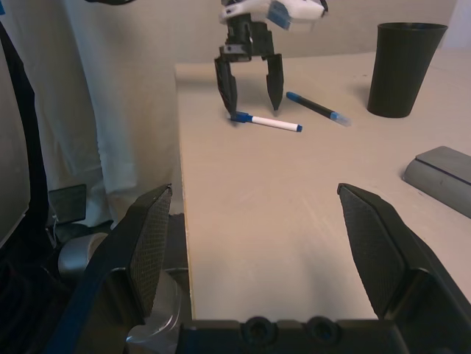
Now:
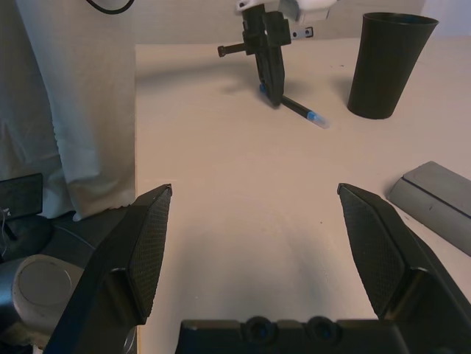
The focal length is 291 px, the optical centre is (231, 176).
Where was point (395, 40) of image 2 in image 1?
[408, 45]
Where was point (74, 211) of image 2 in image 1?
[112, 220]
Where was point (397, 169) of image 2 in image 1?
[411, 155]
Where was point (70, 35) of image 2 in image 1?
[116, 60]
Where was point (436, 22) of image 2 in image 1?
[445, 27]
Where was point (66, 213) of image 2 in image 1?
[105, 222]
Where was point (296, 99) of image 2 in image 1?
[320, 102]
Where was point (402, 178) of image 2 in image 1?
[416, 159]
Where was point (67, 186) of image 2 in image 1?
[107, 196]
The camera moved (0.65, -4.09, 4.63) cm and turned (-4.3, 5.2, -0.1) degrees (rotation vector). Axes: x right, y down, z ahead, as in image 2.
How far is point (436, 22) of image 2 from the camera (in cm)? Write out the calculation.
Same point in image 1: (445, 27)
Lens distortion: small
Corrected for the turn = (445, 27) rotated by (4.3, -5.2, 0.1) degrees = (415, 9)
Shift in x = 415 − 436 = -21 px
Pixels from centre = 415 − 231 = 184 px
Depth = (focal length × move right − pixels from centre × move ahead) / shift = (291 × 0.65 − 184 × 4.63) / (-21) = (189.15 − 851.92) / (-21) = -662.77 / (-21) = 31.6 cm
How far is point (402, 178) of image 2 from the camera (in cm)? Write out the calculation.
Same point in image 1: (416, 159)
Lens distortion: small
Corrected for the turn = (416, 159) rotated by (4.3, -5.2, 0.1) degrees = (382, 139)
Shift in y = 139 − 178 = -39 px
Pixels from centre = 139 − 176 = -37 px
Depth = (focal length × move down − pixels from centre × move ahead) / shift = (291 × (-4.09) − (-37) × 4.63) / (-39) = (-1190.19 − (-171.31)) / (-39) = -1018.88 / (-39) = 26.1 cm
